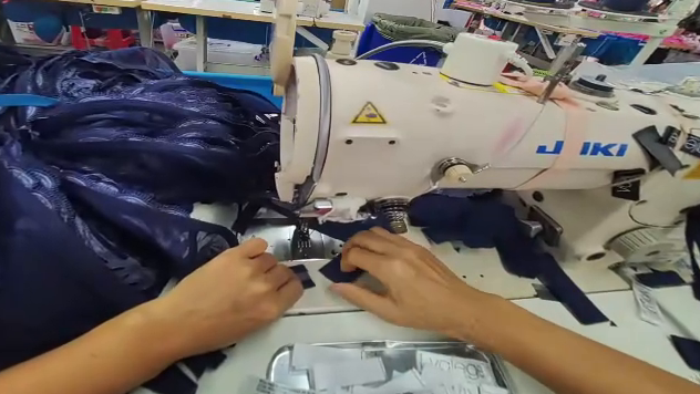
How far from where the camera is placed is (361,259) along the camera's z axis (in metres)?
0.326

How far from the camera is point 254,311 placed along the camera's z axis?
262 millimetres

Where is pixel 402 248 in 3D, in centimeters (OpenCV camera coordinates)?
(4.2, 5.3, 32.2)

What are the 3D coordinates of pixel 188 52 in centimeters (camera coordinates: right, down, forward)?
(-115.9, -133.6, 218.4)

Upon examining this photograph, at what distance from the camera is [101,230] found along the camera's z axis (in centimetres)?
26.3

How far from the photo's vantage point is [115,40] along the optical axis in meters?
2.368

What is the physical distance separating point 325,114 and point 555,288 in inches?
13.59

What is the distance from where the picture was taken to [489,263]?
41.3cm

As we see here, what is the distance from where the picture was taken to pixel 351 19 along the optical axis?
1753 mm

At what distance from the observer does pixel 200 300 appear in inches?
10.17

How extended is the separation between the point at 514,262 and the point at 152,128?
0.402 metres

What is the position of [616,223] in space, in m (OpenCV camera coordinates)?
(0.232, 0.027, 0.344)

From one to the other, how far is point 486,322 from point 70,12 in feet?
7.506

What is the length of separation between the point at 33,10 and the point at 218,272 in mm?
2236

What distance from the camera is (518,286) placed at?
0.396 metres

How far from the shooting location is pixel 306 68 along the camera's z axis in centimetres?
19.0
